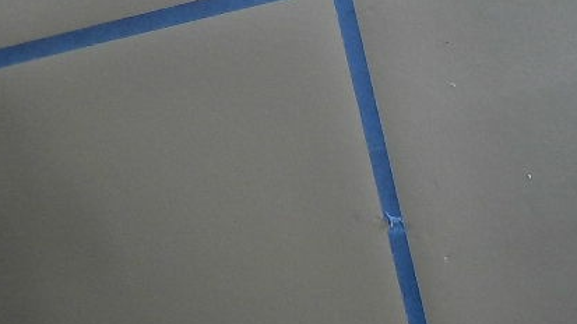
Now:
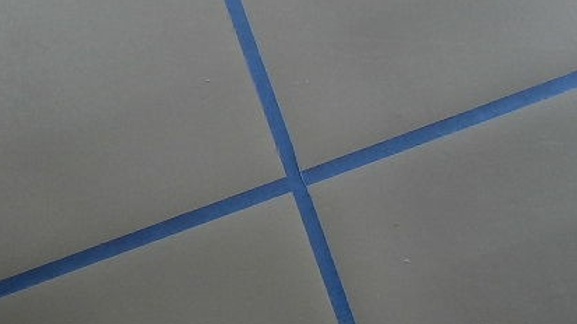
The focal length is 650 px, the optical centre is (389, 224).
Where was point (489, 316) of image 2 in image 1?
[537, 158]
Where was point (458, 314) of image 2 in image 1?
[503, 152]
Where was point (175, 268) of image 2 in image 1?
[188, 62]
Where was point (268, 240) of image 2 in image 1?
[298, 42]
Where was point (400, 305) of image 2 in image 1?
[439, 134]
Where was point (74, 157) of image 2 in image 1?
out of view
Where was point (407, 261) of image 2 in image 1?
[453, 86]
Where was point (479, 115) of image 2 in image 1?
out of view
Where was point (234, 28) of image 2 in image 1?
out of view
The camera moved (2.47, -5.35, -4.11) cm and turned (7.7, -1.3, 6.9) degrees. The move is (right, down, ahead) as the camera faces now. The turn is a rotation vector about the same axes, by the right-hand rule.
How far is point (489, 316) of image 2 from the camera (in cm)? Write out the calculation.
Match in image 1: (537, 158)
Lens distortion: small
With the camera's turn undone = (537, 158) rotated by (-7.7, 1.3, -6.9) degrees = (548, 227)
Parallax in y = 227 - 316 = -89 px
Pixels from centre = 227 - 224 = 3 px
Depth = (focal length * move down - pixels from centre * move ahead) / parallax = (650 * (-5.35) - 3 * (-4.11)) / (-89) = (-3477.5 - (-12.33)) / (-89) = -3465.17 / (-89) = 38.9 cm
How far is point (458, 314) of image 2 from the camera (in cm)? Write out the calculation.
Match in image 1: (503, 152)
Lens distortion: small
With the camera's turn undone = (503, 152) rotated by (-7.7, 1.3, -6.9) degrees = (513, 225)
Parallax in y = 225 - 314 = -89 px
Pixels from centre = 225 - 224 = 1 px
Depth = (focal length * move down - pixels from centre * move ahead) / parallax = (650 * (-5.35) - 1 * (-4.11)) / (-89) = (-3477.5 - (-4.11)) / (-89) = -3473.39 / (-89) = 39.0 cm
